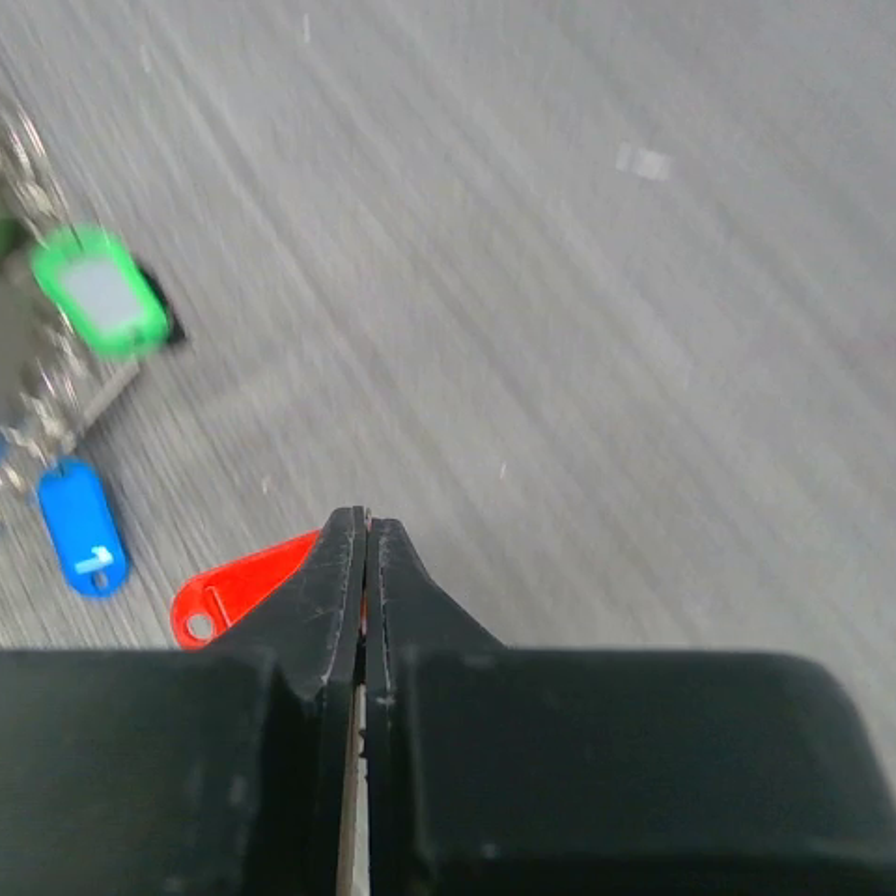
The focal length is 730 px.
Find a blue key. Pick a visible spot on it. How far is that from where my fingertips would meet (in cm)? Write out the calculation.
Where the fingertips would meet: at (364, 535), depth ≈ 14.9 cm
Blue key: at (73, 504), depth ≈ 25.0 cm
Ahead = object depth - fingertip depth = 25.0 - 14.9 = 10.1 cm
Right of the fingertips ≈ -10.2 cm
Down from the fingertips ≈ 0.2 cm
Total distance = √(ahead² + right² + down²) = √(10.1² + (-10.2)² + 0.2²) = 14.4 cm
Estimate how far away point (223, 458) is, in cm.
26.6
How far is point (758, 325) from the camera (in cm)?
27.7
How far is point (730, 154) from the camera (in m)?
0.301
